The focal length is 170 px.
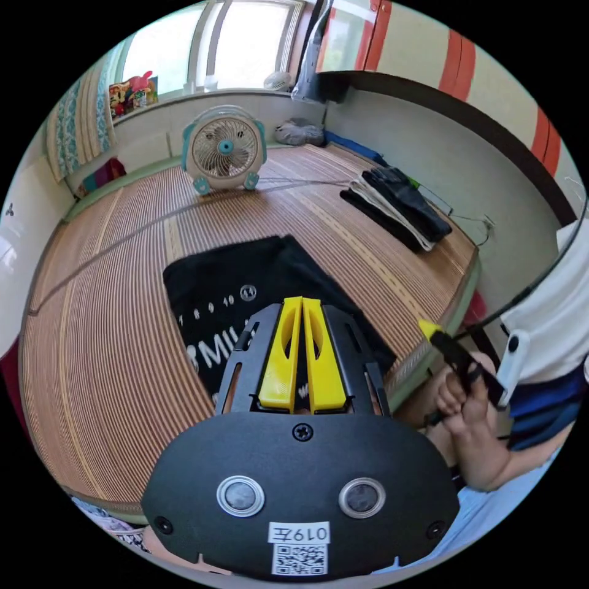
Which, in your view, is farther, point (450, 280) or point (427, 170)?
point (427, 170)

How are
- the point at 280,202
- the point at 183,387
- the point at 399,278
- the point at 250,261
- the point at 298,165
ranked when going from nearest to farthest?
the point at 183,387
the point at 250,261
the point at 399,278
the point at 280,202
the point at 298,165

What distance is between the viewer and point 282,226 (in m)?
0.550

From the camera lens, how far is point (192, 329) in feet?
0.994

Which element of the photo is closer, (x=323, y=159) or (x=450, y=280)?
(x=450, y=280)

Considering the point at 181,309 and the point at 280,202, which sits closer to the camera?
the point at 181,309

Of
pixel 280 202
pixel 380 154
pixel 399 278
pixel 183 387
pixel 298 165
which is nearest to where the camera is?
pixel 183 387

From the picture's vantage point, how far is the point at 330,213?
63.3 centimetres

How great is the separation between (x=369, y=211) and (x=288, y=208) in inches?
13.98

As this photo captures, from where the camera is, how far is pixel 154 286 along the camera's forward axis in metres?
0.360

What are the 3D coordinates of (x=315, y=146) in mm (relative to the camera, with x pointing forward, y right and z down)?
(1352, 177, -1562)

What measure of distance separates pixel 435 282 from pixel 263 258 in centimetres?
61.9

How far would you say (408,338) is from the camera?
39.6 cm

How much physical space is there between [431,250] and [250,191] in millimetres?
865

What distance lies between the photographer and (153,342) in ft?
0.962

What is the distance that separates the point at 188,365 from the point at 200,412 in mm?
95

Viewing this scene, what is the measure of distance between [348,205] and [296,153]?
0.916 m

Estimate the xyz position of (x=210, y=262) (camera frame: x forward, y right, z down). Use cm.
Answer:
(36.5, -20.5, -8.4)

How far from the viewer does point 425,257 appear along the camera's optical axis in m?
0.594

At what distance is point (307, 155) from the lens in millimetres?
1134

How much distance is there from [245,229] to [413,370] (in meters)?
0.634

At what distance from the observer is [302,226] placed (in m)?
0.562

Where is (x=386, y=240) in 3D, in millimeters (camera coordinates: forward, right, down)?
(599, 345, -229)
